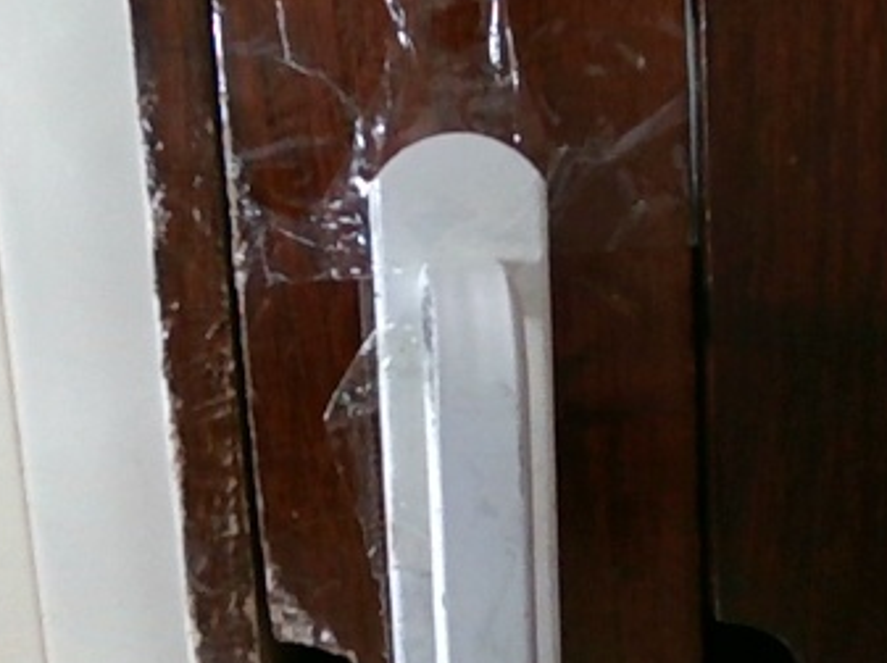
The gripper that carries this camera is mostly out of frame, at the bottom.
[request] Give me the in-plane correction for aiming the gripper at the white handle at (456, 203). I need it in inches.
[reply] right by 0.1 inches / up by 2.8 inches
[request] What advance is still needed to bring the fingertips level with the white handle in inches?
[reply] 0.9 inches
